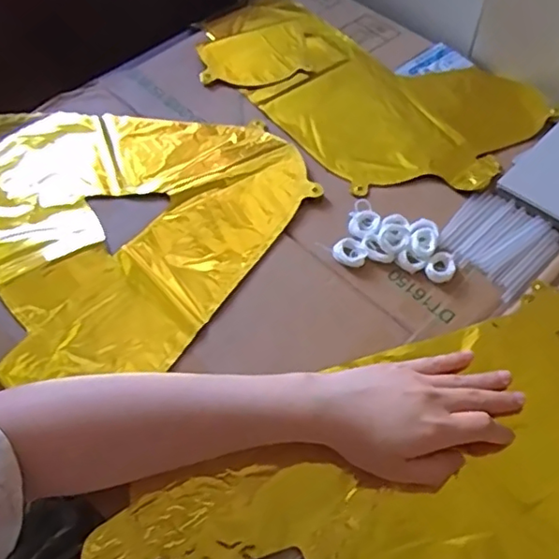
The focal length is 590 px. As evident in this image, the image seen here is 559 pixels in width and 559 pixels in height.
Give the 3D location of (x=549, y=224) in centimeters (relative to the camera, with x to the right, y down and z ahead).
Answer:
(24.2, -4.9, 52.2)

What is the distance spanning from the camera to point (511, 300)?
481 mm

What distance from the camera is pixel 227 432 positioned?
0.389 m

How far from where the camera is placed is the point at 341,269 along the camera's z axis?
1.644ft

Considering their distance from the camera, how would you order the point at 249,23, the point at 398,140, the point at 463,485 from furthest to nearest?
the point at 249,23 → the point at 398,140 → the point at 463,485

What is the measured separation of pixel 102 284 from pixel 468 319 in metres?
0.302

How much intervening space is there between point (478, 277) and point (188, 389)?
0.260m

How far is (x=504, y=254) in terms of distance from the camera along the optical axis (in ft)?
1.658

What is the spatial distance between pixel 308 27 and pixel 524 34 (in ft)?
0.785

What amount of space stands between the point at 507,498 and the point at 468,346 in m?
0.114

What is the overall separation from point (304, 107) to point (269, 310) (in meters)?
0.253

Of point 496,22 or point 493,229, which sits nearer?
point 493,229

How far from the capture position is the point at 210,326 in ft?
1.550

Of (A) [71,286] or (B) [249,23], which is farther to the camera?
(B) [249,23]

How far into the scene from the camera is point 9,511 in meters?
0.351

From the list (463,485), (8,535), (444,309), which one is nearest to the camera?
(8,535)

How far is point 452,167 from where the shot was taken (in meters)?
0.568

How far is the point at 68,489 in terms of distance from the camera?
0.381m

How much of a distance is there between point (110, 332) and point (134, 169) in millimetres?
202

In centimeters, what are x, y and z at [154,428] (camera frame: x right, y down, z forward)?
(-8.0, 9.5, 37.8)

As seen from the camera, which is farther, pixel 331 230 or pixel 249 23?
pixel 249 23

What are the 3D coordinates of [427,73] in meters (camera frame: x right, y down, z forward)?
(0.166, -0.231, 0.655)

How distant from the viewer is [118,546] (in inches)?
15.11
